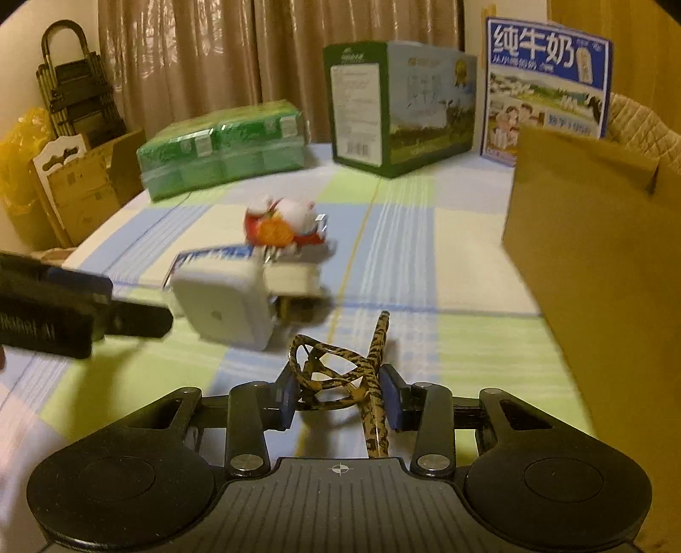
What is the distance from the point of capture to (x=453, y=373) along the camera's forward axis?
0.190 meters

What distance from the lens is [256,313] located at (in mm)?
190

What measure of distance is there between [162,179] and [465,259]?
0.450 metres

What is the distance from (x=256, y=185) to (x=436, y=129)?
0.988ft

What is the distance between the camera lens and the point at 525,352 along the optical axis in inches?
7.69

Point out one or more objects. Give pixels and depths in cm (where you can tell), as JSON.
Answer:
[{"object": "leopard-print hair clip", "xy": [336, 374]}, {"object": "toy", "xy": [280, 225], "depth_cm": 24.5}, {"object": "blue-labelled box", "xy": [212, 259], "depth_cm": 19.8}, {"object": "adapter", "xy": [221, 310], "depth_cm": 19.4}]

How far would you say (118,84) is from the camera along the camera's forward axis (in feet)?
3.976

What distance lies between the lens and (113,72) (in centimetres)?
116.2

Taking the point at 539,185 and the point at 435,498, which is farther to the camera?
the point at 539,185

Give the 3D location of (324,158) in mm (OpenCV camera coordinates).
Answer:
(-25, -238, 525)

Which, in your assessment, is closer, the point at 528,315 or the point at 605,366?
the point at 605,366

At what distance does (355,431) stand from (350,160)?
416mm

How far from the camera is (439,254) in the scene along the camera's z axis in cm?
28.9

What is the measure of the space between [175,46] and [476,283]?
1729 millimetres

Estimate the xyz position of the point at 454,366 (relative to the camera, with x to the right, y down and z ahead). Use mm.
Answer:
(75, 47, 194)

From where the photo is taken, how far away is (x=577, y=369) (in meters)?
0.164

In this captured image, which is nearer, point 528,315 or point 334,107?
point 528,315

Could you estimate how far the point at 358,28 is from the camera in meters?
0.982
